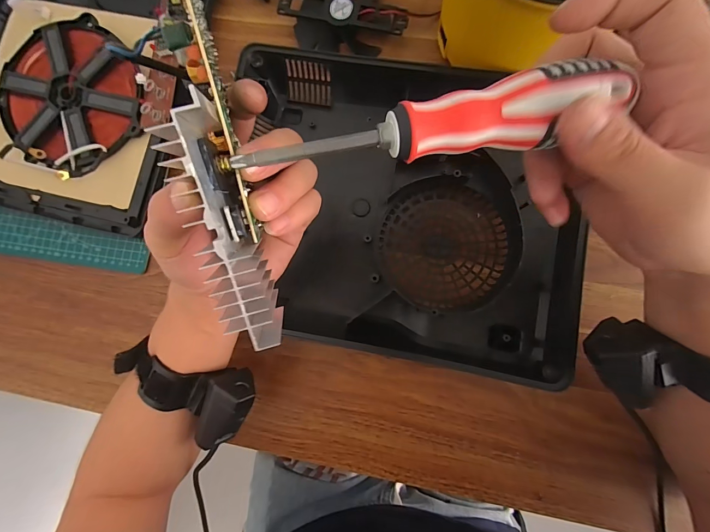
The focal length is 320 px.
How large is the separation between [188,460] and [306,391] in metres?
0.120

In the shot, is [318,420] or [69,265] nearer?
[318,420]

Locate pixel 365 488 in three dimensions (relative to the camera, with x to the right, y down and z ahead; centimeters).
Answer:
(1.4, 27.6, 40.3)

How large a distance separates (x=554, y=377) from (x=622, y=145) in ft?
0.675

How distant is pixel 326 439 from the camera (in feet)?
1.066

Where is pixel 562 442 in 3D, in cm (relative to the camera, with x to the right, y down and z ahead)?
(19.8, 16.8, 31.2)

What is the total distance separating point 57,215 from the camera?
0.367m

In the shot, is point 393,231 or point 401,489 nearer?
point 393,231

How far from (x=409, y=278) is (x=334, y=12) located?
0.302m

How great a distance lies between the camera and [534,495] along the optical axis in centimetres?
30.6

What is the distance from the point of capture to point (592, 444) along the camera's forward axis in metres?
0.313

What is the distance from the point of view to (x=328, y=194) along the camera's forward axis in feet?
1.094

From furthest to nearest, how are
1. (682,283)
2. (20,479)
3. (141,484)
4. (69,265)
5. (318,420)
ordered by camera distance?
(20,479), (69,265), (318,420), (141,484), (682,283)

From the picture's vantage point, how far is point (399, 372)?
1.069 ft

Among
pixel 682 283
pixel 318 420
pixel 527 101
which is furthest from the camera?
pixel 318 420

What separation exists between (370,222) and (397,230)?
0.093 feet

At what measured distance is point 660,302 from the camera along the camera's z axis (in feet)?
0.676

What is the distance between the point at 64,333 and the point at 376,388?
1.145ft

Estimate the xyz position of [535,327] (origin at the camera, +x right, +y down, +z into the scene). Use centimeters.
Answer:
(16.5, 5.6, 29.7)

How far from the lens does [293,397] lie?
332 millimetres

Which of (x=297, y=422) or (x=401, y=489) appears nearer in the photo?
(x=297, y=422)

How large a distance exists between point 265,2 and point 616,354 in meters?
0.500

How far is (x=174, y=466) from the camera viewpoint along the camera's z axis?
0.283 meters
